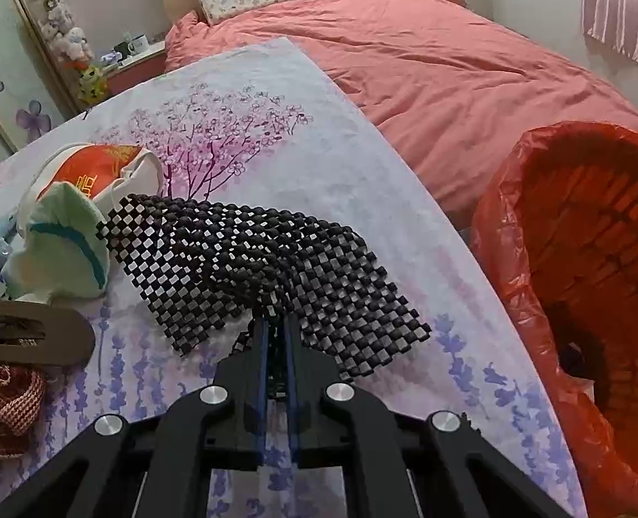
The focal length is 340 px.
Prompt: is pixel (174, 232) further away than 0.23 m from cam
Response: No

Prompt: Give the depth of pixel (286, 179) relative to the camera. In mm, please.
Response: 187 mm

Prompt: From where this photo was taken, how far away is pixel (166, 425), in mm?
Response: 63 mm

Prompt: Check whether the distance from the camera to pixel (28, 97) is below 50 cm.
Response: No

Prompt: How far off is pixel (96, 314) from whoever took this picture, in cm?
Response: 14.7 cm

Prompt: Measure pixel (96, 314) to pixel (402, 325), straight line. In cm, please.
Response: 14.7 cm

